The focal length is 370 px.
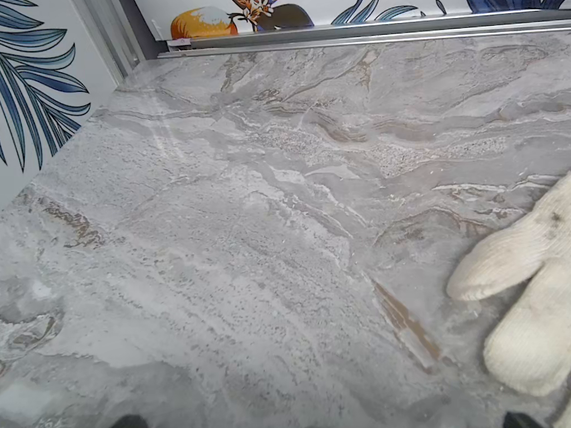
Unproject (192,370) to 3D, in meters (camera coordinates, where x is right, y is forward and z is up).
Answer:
(-0.043, 0.179, -0.069)

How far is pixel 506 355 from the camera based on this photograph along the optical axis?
0.473 feet

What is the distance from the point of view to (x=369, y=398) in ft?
0.501

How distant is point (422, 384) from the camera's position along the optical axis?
15.1cm

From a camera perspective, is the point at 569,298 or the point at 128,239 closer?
the point at 569,298

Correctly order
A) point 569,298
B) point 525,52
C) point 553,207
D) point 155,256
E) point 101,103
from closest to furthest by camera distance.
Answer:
point 569,298
point 553,207
point 155,256
point 525,52
point 101,103

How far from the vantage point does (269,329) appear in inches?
7.30

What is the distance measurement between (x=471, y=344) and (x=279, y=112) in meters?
0.231

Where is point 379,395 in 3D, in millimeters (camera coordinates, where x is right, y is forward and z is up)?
(40, 153, -72)

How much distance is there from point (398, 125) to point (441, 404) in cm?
19.2

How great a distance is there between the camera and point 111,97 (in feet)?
1.375

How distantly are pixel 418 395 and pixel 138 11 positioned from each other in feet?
1.525

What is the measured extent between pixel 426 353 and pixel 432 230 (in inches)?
2.77

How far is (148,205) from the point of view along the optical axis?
27.7 cm

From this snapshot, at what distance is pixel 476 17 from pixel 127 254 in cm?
38.1

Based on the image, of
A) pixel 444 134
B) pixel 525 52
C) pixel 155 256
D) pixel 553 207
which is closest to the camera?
pixel 553 207

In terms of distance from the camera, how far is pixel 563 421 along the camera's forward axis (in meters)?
0.126

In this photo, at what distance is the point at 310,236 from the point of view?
221 mm

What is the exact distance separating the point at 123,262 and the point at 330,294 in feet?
0.435

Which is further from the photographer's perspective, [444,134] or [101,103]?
[101,103]

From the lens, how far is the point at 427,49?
34.5 centimetres

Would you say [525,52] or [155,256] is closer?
[155,256]

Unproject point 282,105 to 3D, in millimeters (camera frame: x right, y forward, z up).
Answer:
(0, 330, 88)
